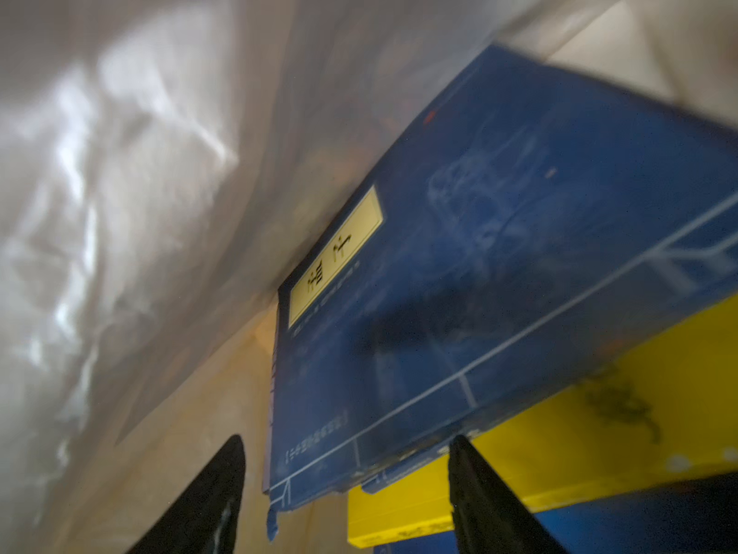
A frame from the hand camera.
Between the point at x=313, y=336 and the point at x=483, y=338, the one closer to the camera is the point at x=483, y=338.
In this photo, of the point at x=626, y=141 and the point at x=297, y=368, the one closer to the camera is the point at x=626, y=141.
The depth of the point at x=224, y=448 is 0.082 metres.
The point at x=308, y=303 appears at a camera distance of 0.174 metres.
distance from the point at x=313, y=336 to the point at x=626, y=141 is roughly 0.135 metres
